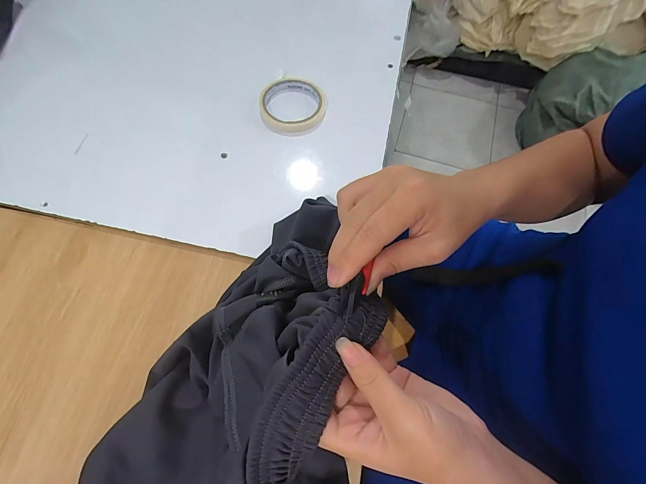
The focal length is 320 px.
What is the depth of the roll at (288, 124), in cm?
47.1
